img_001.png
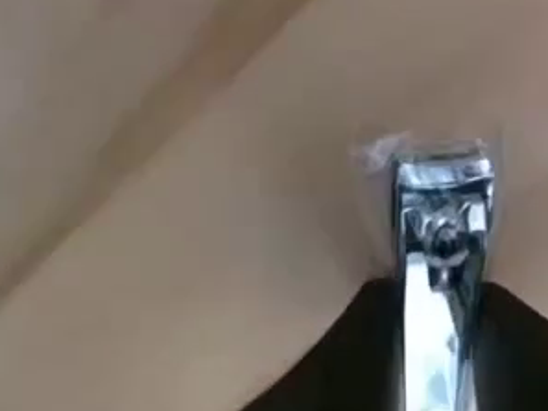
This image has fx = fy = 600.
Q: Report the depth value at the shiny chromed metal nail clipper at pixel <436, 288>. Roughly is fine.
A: 100 millimeters
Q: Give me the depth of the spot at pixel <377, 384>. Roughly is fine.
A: 67 millimeters
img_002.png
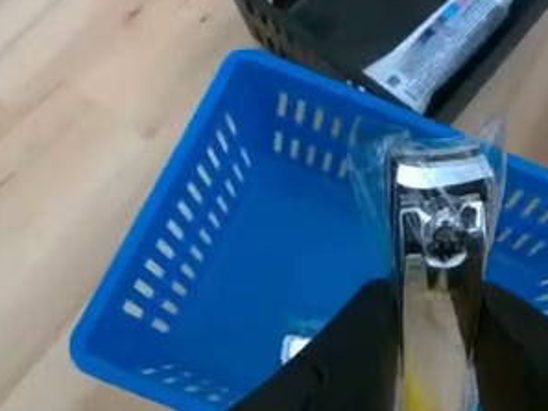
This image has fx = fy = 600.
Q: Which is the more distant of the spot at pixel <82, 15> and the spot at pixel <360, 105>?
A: The spot at pixel <82, 15>
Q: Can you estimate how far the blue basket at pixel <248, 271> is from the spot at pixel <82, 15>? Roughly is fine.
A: 135 millimeters
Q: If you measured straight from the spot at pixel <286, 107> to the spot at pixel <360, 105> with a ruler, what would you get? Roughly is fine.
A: 30 millimeters
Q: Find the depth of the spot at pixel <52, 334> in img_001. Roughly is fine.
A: 122 millimeters
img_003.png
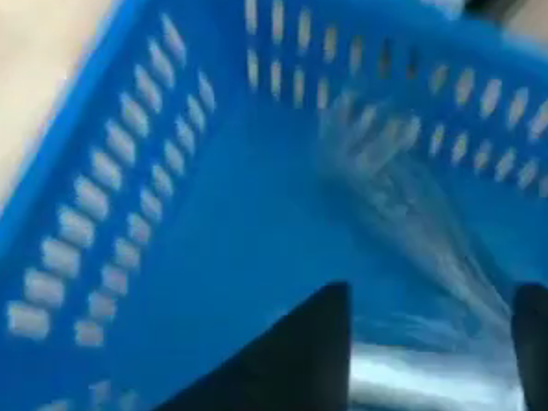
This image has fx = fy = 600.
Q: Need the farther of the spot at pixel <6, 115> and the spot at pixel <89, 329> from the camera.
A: The spot at pixel <6, 115>
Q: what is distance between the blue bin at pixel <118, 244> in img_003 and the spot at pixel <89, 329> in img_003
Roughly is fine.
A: 21 millimeters
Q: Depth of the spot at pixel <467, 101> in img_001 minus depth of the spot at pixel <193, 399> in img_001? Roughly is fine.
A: -41 millimeters
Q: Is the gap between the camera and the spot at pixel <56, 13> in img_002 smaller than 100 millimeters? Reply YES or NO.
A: NO
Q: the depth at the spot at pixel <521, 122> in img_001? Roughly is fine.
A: 93 millimeters
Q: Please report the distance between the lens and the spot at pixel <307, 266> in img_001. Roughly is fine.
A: 111 millimeters
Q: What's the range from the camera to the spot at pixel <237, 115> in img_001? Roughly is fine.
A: 95 millimeters
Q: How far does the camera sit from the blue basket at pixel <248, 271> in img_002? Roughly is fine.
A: 236 millimeters
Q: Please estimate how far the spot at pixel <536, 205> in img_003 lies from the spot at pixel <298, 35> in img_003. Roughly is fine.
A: 87 millimeters
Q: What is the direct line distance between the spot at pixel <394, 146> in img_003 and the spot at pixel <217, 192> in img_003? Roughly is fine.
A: 53 millimeters
